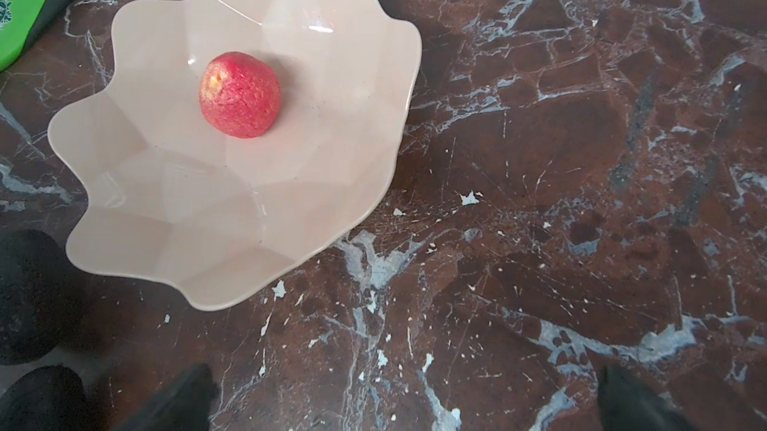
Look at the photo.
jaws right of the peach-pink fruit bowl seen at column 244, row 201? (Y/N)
Y

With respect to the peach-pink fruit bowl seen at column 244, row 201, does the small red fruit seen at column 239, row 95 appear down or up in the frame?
up

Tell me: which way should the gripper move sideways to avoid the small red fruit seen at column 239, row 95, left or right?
right

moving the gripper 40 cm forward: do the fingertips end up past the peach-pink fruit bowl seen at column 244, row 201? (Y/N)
Y

